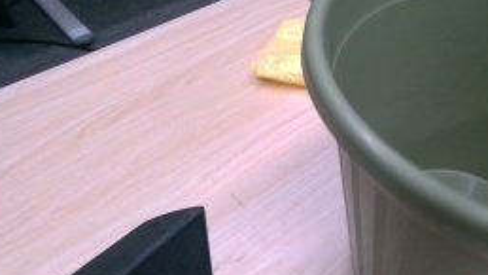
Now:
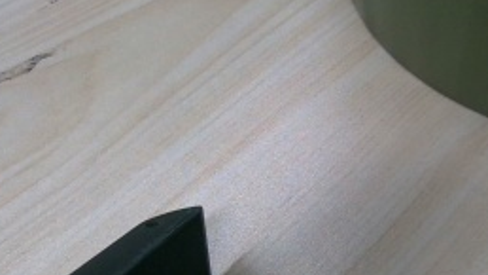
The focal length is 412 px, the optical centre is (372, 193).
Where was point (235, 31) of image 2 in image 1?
out of view
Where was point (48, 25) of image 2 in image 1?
out of view
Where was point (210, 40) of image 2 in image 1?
out of view
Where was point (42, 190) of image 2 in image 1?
out of view
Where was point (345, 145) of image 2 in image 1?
out of view
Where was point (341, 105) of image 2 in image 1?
out of view
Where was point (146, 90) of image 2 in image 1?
out of view
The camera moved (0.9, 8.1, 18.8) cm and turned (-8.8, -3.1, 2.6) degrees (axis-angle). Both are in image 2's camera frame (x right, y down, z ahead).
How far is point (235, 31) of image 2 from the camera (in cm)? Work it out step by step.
Match in image 1: out of view, so can't triangulate
Estimated depth ~ 13.7 cm
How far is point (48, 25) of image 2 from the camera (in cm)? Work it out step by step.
Match in image 1: out of view, so can't triangulate
Estimated depth ~ 13.7 cm
